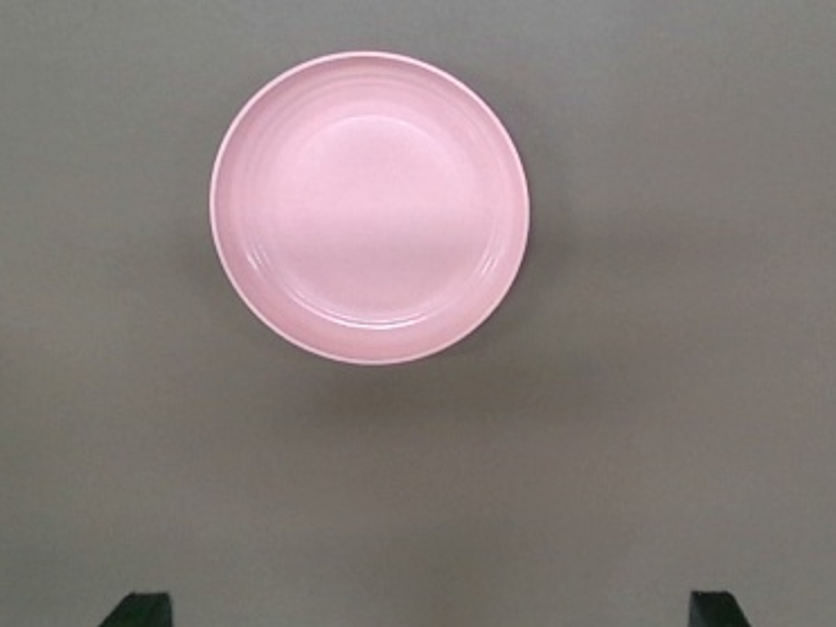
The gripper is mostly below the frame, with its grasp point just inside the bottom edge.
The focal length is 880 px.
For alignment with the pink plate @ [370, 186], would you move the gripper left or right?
left
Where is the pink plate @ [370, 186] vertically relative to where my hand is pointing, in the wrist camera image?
up by 8.8 cm
